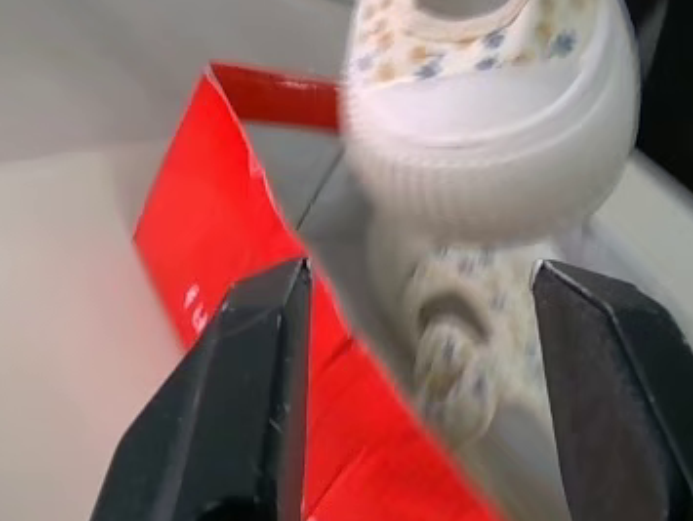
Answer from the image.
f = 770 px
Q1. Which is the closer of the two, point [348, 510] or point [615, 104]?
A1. point [615, 104]

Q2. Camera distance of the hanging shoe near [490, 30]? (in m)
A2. about 0.170m

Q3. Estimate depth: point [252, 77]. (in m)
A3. about 0.261m

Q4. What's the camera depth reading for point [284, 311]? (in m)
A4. about 0.082m

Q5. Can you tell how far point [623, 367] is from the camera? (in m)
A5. about 0.073m

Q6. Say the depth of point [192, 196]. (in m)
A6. about 0.255m

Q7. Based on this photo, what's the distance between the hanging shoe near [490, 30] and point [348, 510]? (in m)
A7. about 0.124m

